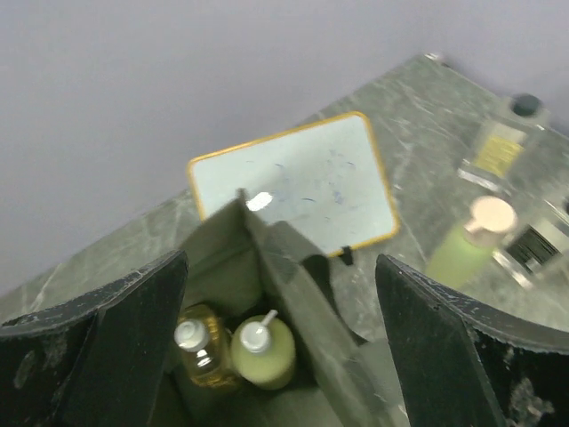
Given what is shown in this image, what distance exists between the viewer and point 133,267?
0.60 meters

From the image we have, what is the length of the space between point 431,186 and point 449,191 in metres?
0.03

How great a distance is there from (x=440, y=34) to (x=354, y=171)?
0.54 meters

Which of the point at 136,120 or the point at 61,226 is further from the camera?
the point at 61,226

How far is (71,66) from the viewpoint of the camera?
1.376 ft

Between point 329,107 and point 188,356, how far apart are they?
1.972ft

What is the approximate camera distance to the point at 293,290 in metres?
0.29

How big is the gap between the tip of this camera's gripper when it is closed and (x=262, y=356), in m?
0.27

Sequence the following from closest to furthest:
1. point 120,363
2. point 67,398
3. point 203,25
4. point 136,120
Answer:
point 67,398, point 120,363, point 203,25, point 136,120

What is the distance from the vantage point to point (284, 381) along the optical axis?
44.0 cm

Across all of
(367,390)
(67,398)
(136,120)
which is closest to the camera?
(67,398)

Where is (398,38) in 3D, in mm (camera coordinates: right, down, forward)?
(254, -389, 759)

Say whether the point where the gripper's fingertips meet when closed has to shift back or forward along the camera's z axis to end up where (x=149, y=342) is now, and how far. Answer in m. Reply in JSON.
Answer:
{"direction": "back", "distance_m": 0.039}

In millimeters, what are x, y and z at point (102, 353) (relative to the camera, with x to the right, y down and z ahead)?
(-43, 33, 83)

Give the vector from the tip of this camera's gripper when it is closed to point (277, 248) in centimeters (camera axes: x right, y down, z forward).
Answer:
(-0.6, 0.8, 13.2)

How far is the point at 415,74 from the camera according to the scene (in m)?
0.82

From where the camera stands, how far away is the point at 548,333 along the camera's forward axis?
0.07 metres

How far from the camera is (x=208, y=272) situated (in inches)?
13.91

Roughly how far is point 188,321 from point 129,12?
0.37 meters

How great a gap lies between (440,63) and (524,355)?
0.93 m

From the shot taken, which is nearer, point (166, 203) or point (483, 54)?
point (166, 203)

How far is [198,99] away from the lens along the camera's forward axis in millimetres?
564

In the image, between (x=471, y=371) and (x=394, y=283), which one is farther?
(x=394, y=283)

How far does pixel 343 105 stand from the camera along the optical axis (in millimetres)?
778

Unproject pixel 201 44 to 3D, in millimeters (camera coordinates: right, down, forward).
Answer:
(-119, -247, 500)

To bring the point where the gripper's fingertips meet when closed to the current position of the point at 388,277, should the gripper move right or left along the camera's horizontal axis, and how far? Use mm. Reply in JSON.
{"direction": "right", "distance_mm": 38}

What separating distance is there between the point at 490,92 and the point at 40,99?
84.3 cm
